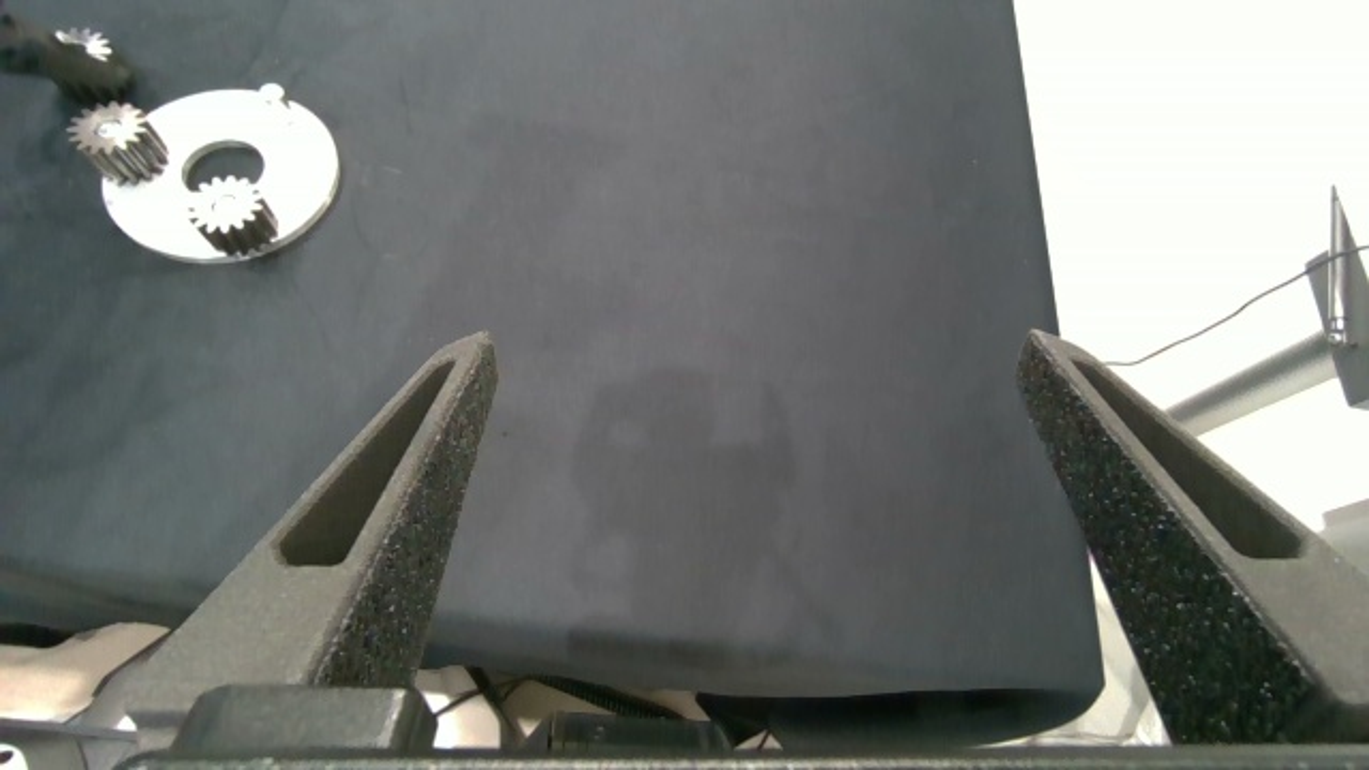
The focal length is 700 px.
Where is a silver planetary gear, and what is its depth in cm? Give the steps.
Pixel: (116, 140)
Edge pixels: (96, 166), (146, 116)
Apparent size = sqrt((146 - 96)^2 + (166 - 116)^2) = 71 px
Actual size: about 4.1 cm
Depth = focal length * actual size / apparent size = 700 * 4.1 / 71 = 40.4 cm
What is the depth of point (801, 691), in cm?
40.5
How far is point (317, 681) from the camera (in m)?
0.07
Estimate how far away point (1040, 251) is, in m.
0.52
